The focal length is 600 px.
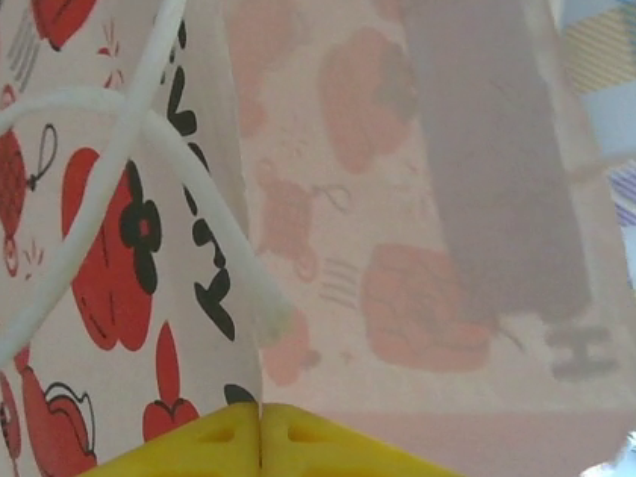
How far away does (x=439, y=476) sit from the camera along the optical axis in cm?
7.0

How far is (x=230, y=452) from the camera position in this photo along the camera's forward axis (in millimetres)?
74

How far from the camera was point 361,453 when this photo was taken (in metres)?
0.07

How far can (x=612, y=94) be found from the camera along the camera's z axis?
2.430ft

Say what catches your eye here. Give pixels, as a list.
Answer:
- white cord handle [105,150]
